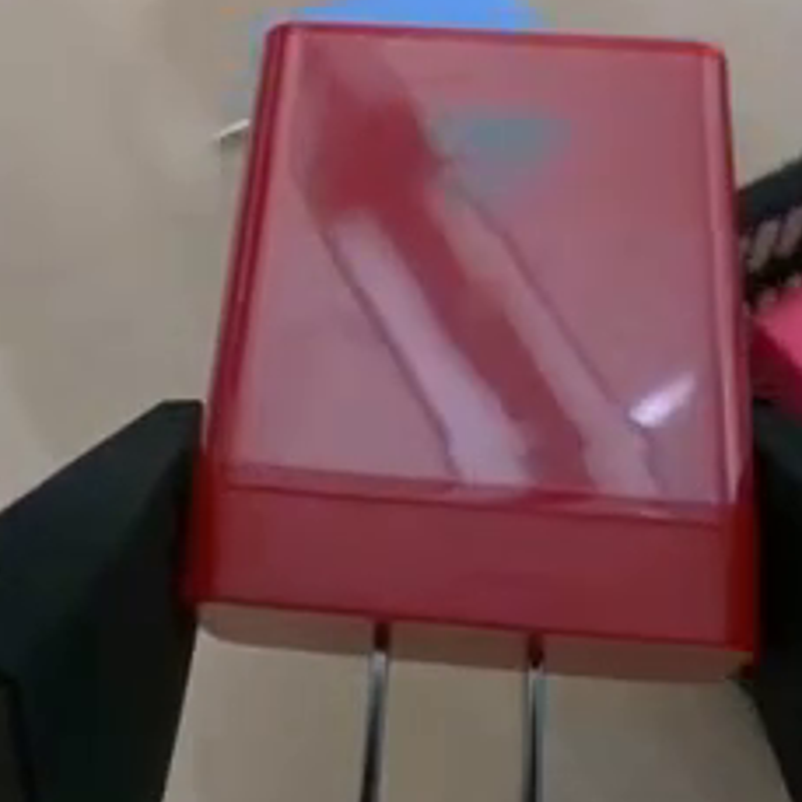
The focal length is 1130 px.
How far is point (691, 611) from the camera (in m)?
0.085
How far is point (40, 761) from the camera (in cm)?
6.3
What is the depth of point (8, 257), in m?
0.241
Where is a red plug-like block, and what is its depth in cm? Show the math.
Location: (478, 471)
Opposite edges: (222, 333), (740, 363)
Apparent size = √((740 - 222)² + (363 - 333)²) = 519 px
True size ≈ 4.3 cm
Depth = focal length × true size / apparent size = 1130 × 4.3 / 519 = 9.4 cm
